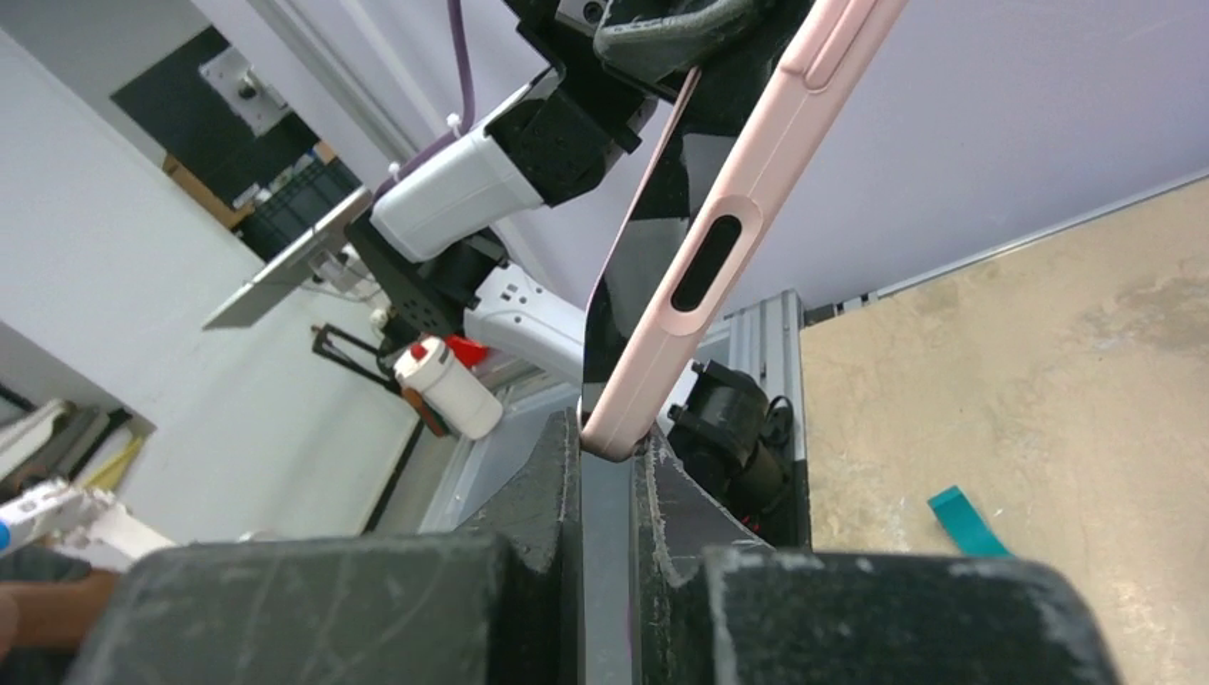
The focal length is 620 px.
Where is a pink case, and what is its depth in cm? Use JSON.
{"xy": [846, 27], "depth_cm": 8.7}
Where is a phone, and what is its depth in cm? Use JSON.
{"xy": [640, 346], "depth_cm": 11.4}
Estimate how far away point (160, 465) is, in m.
2.158
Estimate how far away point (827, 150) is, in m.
0.662
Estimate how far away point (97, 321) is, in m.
2.143
